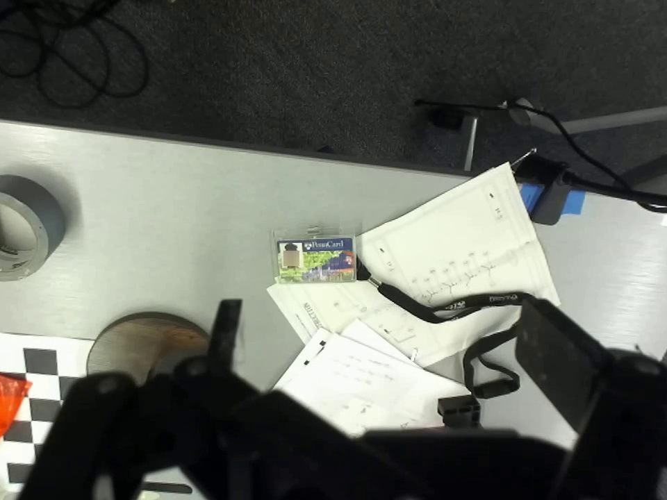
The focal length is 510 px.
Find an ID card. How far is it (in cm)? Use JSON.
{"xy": [319, 260], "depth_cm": 57.7}
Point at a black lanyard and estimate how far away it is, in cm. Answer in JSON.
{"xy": [492, 301], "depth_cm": 60.2}
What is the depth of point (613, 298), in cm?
62.2
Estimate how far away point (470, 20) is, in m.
1.15
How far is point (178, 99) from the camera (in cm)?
121.8
